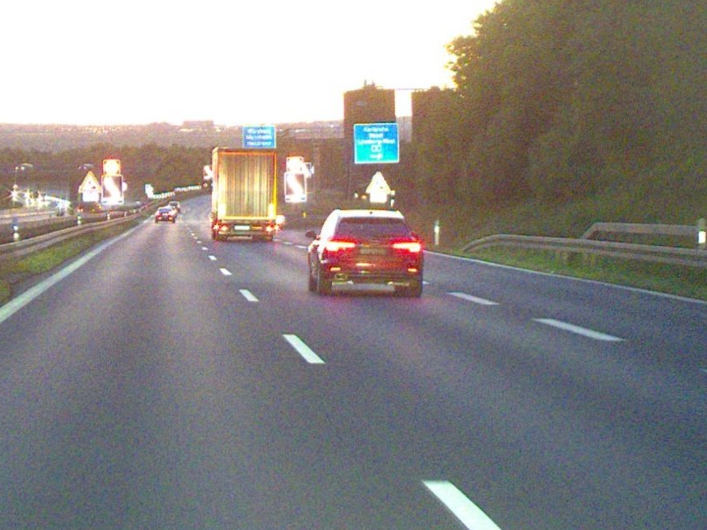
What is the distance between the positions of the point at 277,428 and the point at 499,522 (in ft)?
18.6

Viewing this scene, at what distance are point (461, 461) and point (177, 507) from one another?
3211mm

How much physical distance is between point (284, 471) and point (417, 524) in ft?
9.24

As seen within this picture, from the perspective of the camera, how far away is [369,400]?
2259cm

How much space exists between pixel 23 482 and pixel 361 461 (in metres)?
2.49

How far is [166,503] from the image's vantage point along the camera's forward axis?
14699 mm

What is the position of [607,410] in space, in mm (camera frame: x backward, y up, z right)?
(-21697, -1090, 1906)

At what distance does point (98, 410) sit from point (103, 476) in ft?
15.7

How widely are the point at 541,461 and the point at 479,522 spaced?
11.3ft

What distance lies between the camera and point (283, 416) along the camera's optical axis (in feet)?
68.6

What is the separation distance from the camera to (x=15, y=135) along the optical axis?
140ft

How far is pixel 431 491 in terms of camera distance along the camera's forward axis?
1541cm

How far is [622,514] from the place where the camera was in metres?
14.4

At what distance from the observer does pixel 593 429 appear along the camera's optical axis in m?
19.8

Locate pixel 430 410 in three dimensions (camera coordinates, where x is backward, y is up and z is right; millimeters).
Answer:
(-21545, -1080, 578)

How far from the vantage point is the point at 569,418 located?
2072cm

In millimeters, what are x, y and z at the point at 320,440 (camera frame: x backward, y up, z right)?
(-18738, -1141, -218)

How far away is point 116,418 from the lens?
20.2m
